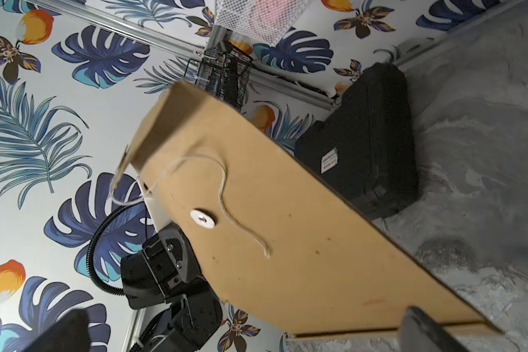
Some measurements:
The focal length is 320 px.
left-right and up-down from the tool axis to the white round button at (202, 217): left 49 millimetres, down 125 millimetres
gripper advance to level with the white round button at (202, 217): 205 millimetres
